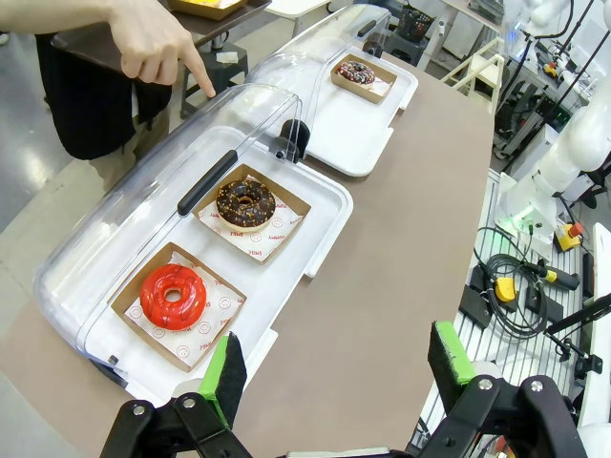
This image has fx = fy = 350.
point (302, 197) or point (326, 118) nearer to camera

Point (302, 197)

If I'm looking through this camera, how far away is point (332, 320)?

50.0cm

Any idea how far point (237, 17) is from point (399, 62)?

54.8cm

